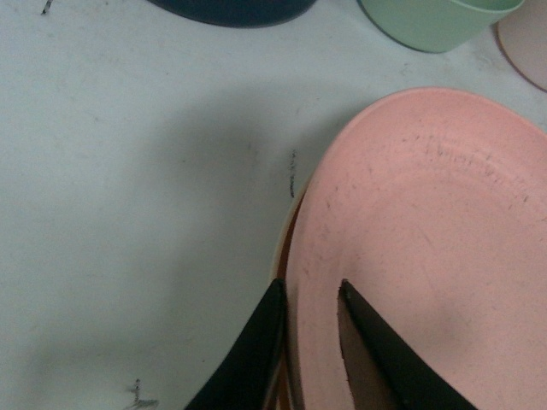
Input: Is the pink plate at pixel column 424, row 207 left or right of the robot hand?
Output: right
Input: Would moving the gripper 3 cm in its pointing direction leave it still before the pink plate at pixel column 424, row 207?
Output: yes
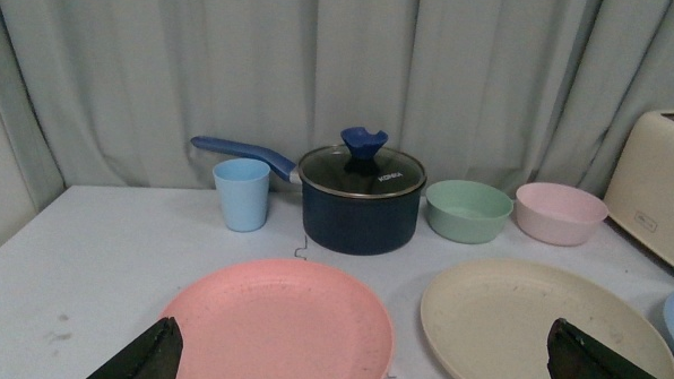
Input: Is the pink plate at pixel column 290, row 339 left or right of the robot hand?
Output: left
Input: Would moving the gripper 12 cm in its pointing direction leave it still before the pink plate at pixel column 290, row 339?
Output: yes
